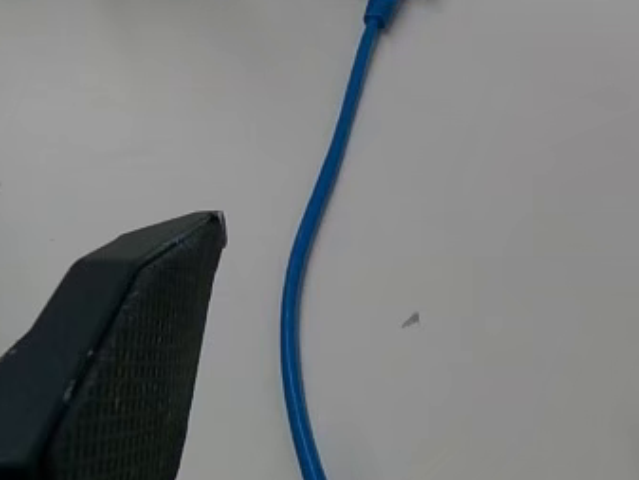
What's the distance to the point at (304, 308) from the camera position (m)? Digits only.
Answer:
0.23
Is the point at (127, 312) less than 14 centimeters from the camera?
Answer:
yes
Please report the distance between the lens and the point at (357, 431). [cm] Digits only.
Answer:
21
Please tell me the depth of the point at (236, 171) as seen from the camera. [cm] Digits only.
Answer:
27
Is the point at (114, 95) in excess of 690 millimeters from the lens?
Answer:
no
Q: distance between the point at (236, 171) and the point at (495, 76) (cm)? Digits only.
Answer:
11
